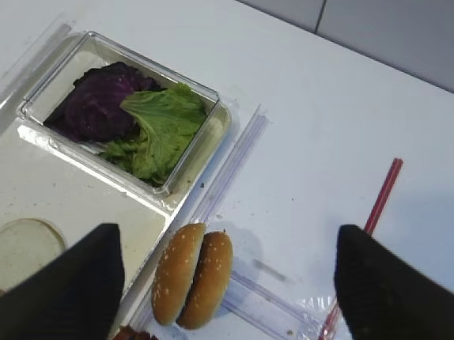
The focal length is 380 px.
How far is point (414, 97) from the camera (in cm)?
50.1
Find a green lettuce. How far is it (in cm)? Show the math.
Pixel: (168, 115)
Edge pixels: (125, 170), (180, 84)
Size in the image = √((180 - 125)² + (170 - 84)²) = 102 px
Physical size ≈ 12.1 cm
Distance = focal length · physical size / size in the image = 380 · 12.1 / 102 = 45.1 cm
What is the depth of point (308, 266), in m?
0.420
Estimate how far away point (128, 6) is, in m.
0.559
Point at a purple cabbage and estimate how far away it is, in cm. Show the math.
Pixel: (89, 115)
Edge pixels: (77, 141), (130, 67)
Size in the image = √((130 - 77)² + (141 - 67)²) = 91 px
Physical size ≈ 11.1 cm
Distance = focal length · physical size / size in the image = 380 · 11.1 / 91 = 46.4 cm
